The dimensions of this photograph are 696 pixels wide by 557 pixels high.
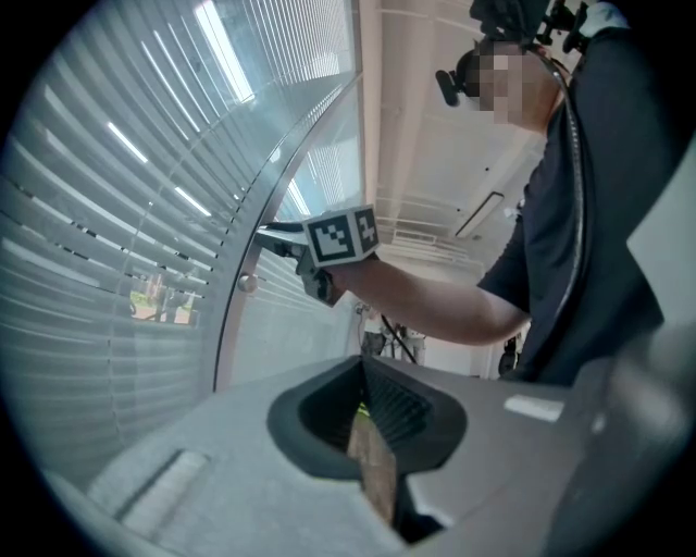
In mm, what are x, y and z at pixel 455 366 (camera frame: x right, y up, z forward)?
(2249, -1960, 2964)

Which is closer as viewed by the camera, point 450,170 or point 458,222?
point 450,170

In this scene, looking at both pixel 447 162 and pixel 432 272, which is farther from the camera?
pixel 432 272

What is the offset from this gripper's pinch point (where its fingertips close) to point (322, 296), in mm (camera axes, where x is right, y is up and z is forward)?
(-57, 19, 160)

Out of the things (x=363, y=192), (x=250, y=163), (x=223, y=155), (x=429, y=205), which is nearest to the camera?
(x=223, y=155)

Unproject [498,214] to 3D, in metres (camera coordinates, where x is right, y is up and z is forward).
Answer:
(3.061, 1.280, 2.625)

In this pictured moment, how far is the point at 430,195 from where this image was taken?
2.925 m

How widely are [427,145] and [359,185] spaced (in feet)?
5.834

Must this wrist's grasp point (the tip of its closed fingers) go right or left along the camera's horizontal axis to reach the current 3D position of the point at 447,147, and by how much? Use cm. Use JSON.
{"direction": "right", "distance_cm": 150.6}

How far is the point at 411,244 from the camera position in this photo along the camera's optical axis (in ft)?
12.667

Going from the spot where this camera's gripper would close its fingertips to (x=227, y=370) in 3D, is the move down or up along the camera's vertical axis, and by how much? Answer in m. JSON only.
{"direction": "down", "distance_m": 0.126}

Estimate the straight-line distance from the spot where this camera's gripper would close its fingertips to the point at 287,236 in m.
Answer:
0.200

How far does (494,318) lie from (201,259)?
0.484m

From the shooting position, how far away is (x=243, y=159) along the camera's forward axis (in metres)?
0.229

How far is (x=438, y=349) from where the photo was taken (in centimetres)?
306.1

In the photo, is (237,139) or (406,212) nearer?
(237,139)

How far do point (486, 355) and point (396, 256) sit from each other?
310.3 cm

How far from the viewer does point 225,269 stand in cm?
24.6

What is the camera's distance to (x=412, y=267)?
3.813 metres

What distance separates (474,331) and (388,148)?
306.6 cm

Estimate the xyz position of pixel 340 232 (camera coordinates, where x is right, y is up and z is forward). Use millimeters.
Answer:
(-12, 51, 186)

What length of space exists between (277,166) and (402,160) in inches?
115.66

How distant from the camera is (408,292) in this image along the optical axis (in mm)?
233

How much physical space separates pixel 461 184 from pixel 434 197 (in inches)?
23.39

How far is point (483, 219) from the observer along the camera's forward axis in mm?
2447

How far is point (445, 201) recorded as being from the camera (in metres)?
2.940

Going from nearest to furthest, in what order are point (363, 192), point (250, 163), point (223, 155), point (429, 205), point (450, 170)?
point (223, 155) → point (250, 163) → point (363, 192) → point (450, 170) → point (429, 205)
